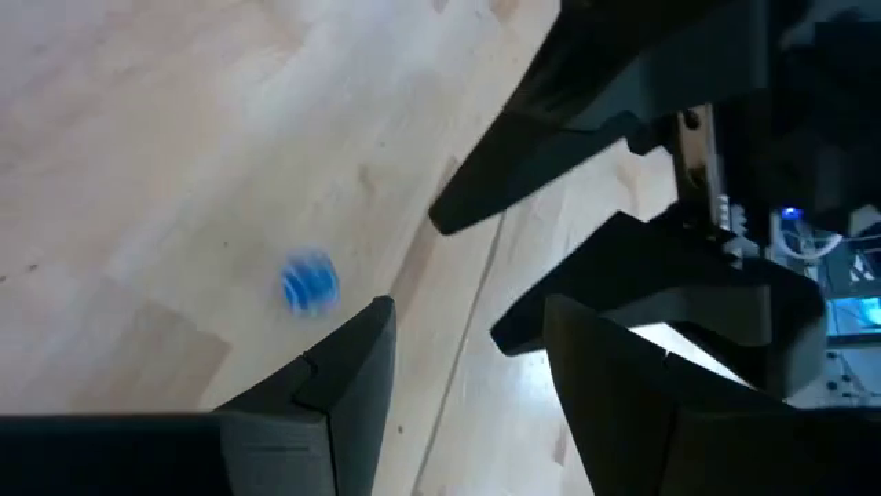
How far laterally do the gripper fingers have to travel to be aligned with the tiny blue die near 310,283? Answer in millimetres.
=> 58 millimetres left
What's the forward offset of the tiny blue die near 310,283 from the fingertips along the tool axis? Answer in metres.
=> 0.057 metres
